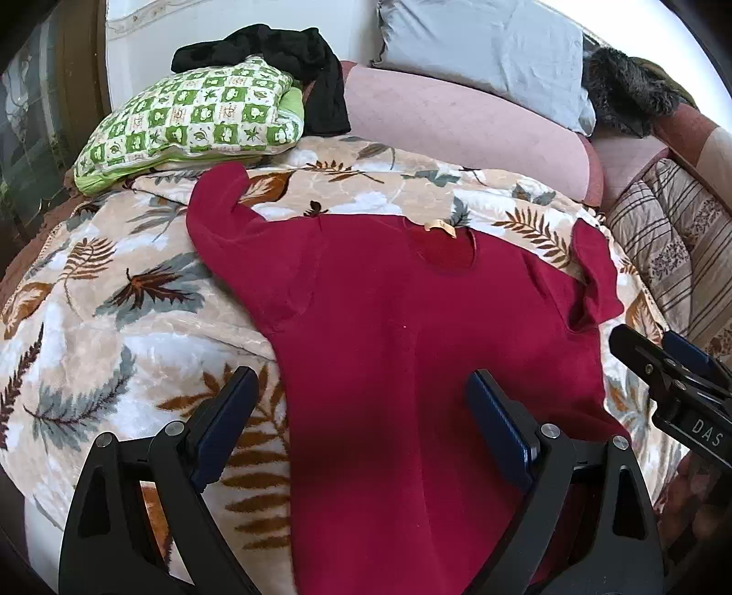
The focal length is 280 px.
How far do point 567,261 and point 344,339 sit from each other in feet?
1.34

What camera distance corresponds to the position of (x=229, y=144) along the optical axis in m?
0.39

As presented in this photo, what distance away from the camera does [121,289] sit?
0.25 meters

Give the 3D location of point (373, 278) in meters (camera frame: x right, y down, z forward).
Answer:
(0.012, -0.022, 0.293)

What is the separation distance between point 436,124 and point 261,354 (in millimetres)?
534

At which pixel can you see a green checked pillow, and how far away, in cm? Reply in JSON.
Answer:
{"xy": [192, 124], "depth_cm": 34.3}

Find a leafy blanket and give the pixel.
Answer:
[91,321]

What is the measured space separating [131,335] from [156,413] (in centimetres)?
9.3

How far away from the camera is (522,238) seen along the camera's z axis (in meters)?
0.41

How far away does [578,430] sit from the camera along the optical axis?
0.19 metres

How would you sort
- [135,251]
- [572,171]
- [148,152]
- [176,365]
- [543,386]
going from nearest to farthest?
[176,365], [543,386], [135,251], [148,152], [572,171]

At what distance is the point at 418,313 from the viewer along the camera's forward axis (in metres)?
0.27

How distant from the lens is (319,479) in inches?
6.58

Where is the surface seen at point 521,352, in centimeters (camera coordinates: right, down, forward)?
(16.4, 5.4, 25.4)

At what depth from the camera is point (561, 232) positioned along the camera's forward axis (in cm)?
45.2

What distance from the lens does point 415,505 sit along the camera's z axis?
15.5 cm

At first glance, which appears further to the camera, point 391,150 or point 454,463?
point 391,150

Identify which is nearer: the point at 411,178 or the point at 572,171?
the point at 411,178

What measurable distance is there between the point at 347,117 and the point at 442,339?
46.8 centimetres
